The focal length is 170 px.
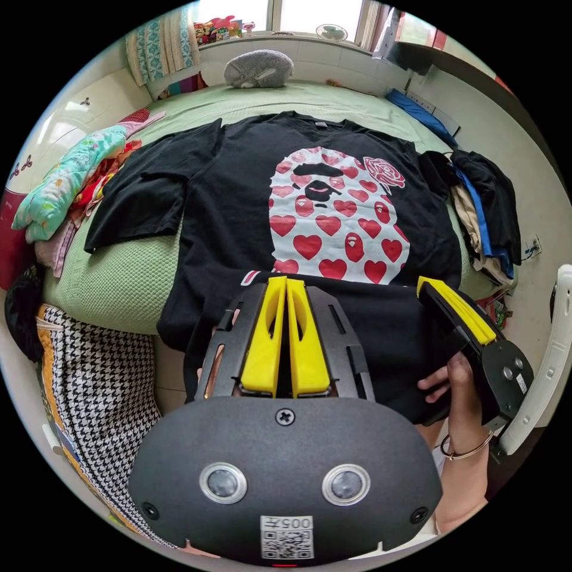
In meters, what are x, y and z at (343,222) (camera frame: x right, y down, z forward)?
(0.093, -0.115, 0.260)

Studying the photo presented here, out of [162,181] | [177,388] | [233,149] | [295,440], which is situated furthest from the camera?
[177,388]

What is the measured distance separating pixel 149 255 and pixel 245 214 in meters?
0.195

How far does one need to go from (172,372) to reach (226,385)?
85.4cm

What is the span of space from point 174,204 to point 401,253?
16.66 inches

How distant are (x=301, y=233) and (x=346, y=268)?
0.089 m

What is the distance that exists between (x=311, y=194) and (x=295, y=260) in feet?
0.451

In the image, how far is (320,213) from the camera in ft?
0.867

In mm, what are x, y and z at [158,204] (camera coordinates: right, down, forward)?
(-250, -165, 236)

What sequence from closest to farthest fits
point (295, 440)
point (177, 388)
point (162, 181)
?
point (295, 440), point (162, 181), point (177, 388)

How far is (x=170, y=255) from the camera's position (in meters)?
0.248

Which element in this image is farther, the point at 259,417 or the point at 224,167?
the point at 224,167

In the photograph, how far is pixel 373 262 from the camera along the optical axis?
0.832ft

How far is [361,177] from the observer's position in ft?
0.982

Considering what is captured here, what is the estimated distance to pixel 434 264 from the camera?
25.9 centimetres

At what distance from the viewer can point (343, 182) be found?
0.295 meters

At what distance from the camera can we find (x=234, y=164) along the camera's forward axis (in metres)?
0.282

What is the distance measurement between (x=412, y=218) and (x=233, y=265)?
357 mm

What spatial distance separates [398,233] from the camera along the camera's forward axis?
0.261 meters

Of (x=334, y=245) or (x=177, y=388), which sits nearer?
(x=334, y=245)

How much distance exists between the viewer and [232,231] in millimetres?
255

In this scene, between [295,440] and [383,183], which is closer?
[295,440]

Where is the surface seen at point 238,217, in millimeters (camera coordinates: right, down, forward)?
(-85, -123, 259)
